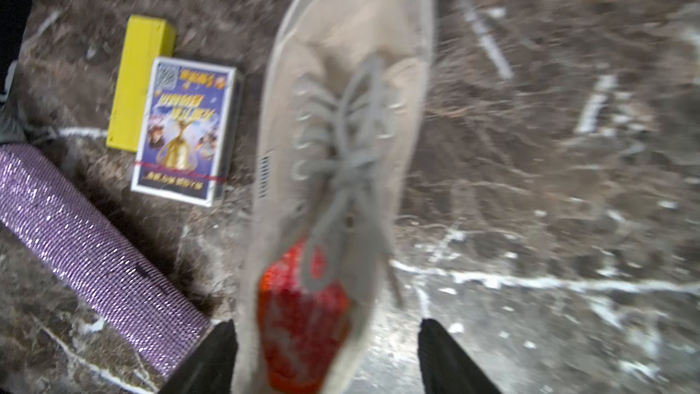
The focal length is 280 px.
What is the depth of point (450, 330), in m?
0.180
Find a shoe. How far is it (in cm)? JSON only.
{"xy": [351, 55], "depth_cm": 14.3}
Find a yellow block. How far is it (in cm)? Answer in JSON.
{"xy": [149, 42], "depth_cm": 19.6}
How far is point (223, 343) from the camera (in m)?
0.086
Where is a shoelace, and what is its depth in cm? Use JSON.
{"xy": [354, 115], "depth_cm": 13.2}
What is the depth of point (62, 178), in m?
0.201
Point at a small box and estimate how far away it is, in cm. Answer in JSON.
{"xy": [190, 117], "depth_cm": 18.5}
